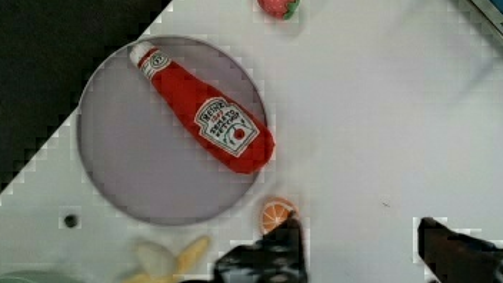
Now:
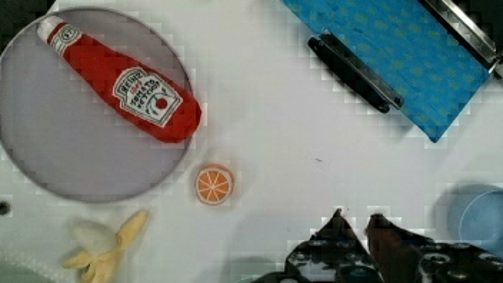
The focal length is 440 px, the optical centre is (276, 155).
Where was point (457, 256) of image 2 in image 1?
on the gripper
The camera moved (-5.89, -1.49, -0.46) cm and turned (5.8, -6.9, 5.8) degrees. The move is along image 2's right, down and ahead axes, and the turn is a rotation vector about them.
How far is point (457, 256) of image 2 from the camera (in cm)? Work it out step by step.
Same point in image 1: it moves with the camera, so can't triangulate
Depth ~ 12.8 cm
